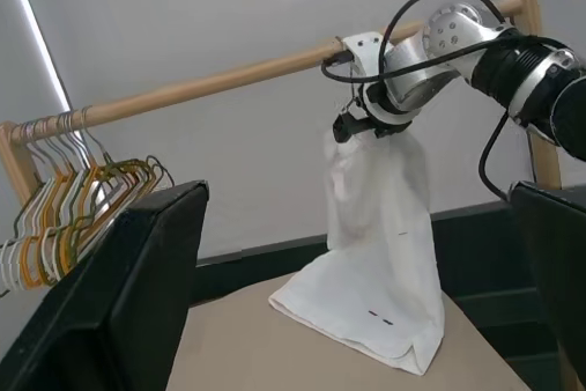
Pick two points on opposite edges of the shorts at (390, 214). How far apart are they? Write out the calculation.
Real span ≈ 24.6 cm
Endpoints: (347, 345), (416, 140)
Span in pixels = √((416 − 347)² + (345 − 140)²) = 216 px
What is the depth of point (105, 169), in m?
0.684
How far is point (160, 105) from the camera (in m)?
0.675
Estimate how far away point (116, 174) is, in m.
0.712
